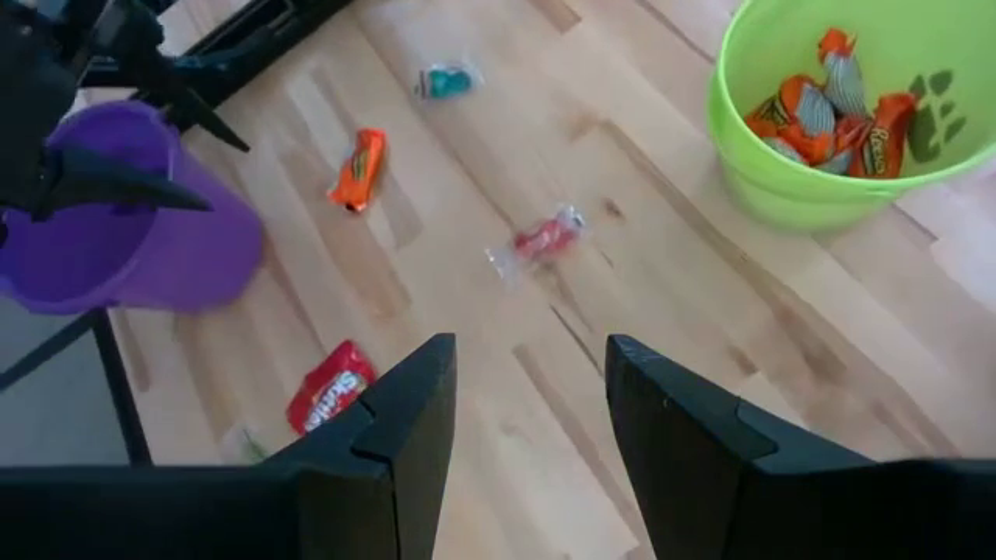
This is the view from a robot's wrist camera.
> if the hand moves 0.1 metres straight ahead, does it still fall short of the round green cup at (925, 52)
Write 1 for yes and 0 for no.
1
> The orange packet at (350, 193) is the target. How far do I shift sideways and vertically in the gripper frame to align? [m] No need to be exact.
left 0.14 / down 0.03
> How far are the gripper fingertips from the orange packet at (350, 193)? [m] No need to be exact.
0.38
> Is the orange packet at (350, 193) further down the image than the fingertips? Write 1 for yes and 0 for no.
0
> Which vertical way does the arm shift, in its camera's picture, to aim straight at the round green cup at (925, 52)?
up
